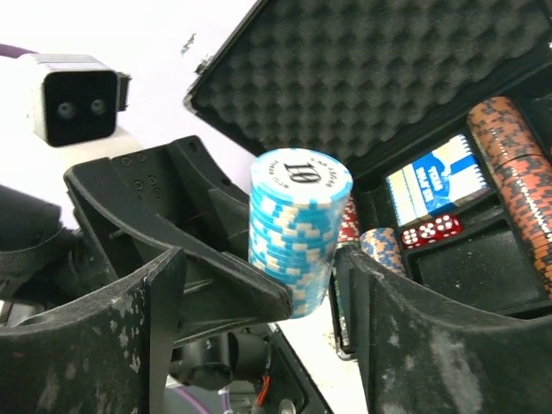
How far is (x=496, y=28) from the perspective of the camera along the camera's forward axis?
28.8 centimetres

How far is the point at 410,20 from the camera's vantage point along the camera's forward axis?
290 mm

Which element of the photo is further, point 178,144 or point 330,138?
point 330,138

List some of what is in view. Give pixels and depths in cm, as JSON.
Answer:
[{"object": "blue deck", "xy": [435, 181], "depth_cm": 34.0}]

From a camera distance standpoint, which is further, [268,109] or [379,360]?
[268,109]

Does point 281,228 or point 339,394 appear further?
point 339,394

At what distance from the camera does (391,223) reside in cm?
37.3

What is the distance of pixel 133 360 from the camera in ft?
0.279

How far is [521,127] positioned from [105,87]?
1.043ft

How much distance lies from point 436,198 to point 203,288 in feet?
0.870

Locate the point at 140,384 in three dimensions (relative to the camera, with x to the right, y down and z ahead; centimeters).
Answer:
(-3.7, 4.7, 8.9)

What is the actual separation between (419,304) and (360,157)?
347mm

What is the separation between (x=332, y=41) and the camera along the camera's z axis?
311 millimetres

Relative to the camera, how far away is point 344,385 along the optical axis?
1.246 ft

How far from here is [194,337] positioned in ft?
0.528

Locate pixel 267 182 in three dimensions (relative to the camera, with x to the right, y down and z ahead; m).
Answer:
(-0.004, -0.010, 0.126)

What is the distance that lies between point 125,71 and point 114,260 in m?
0.444

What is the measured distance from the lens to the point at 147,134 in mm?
562
